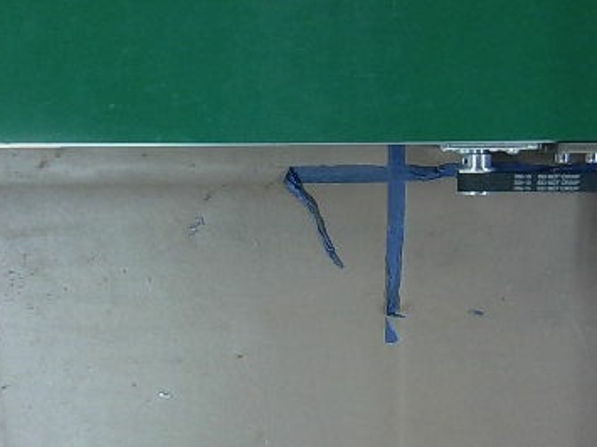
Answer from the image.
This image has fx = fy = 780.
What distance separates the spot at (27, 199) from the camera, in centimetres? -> 46.7 centimetres
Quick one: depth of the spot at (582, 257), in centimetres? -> 46.0 centimetres
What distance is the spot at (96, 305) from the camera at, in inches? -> 18.6 inches
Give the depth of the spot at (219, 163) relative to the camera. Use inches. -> 18.2 inches
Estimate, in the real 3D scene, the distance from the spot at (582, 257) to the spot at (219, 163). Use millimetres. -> 221 millimetres
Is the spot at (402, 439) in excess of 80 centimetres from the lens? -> no
